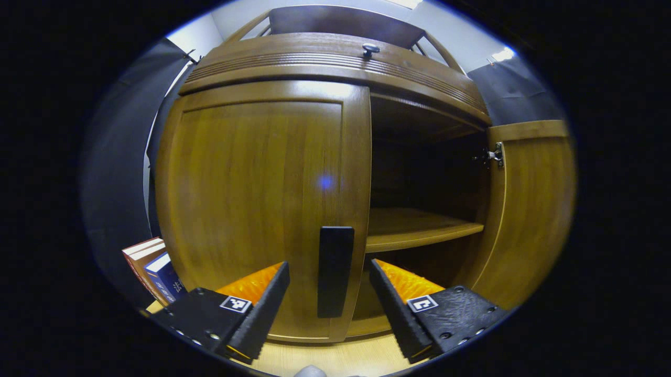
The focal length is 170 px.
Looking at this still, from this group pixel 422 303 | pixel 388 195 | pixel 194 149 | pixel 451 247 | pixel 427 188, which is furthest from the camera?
pixel 388 195

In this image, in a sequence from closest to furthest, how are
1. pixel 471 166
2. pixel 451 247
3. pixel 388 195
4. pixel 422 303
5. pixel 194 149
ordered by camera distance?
pixel 422 303, pixel 194 149, pixel 471 166, pixel 451 247, pixel 388 195

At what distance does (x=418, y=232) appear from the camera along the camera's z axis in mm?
219

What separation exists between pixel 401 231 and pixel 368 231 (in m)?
0.05

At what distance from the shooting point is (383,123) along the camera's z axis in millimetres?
296

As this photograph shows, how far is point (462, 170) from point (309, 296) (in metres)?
0.38

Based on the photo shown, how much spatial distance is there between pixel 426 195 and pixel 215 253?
0.49 metres

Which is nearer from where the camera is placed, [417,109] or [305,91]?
[305,91]

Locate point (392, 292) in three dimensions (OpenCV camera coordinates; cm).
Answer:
(3.7, 7.1, 8.1)

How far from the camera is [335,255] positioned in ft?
0.51

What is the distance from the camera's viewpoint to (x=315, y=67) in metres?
0.14

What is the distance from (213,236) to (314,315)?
0.17 metres

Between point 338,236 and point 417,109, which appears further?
point 417,109

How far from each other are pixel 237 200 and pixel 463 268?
1.382 feet

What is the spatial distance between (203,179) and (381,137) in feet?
1.41

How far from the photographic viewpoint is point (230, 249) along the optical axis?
0.15 meters

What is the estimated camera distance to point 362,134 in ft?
0.52

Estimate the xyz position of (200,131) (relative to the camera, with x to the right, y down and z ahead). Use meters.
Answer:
(-0.147, -0.075, 0.132)

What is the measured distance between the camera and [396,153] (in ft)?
1.70

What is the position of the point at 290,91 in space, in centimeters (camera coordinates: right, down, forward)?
(-4.5, -11.9, 14.4)

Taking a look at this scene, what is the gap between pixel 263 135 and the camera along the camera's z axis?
145mm

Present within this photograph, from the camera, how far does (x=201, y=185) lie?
0.14 metres

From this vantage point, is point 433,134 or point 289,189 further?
point 433,134
